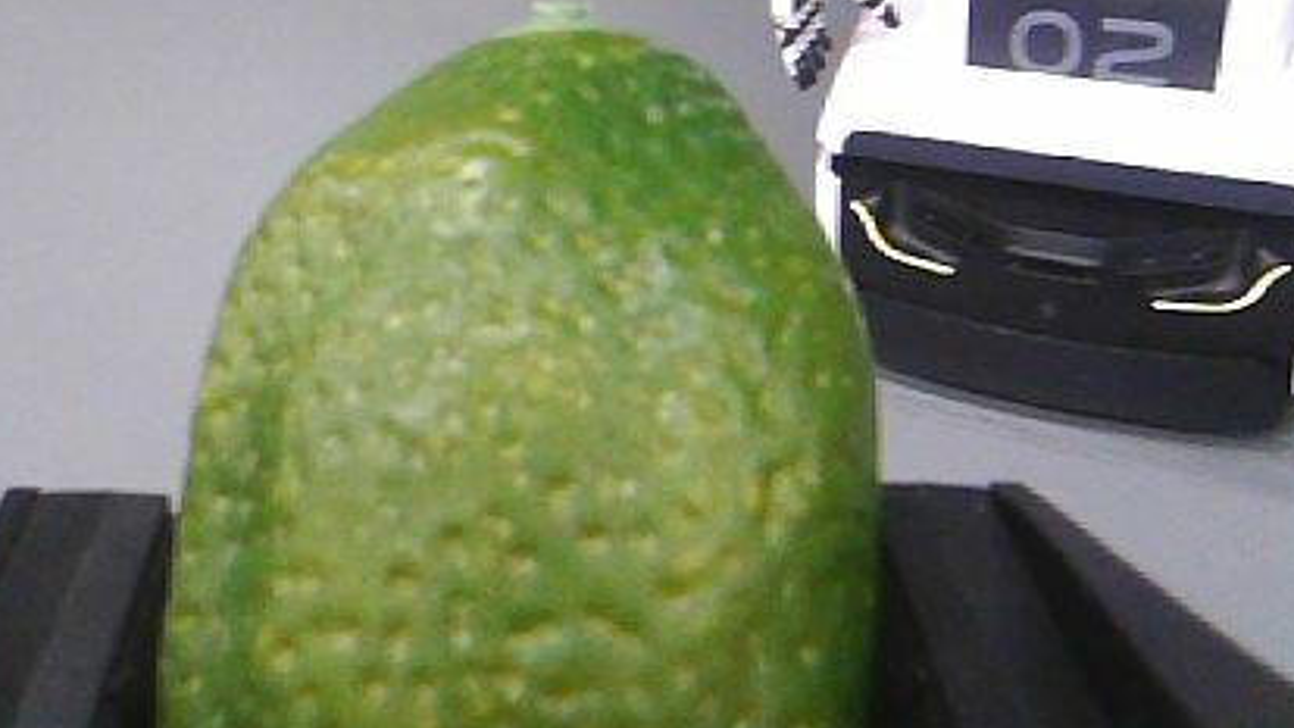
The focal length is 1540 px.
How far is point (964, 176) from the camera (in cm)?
137.8
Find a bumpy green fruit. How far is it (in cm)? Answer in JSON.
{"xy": [523, 613], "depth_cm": 9.8}
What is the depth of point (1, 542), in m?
0.12
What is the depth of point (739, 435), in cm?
10.4
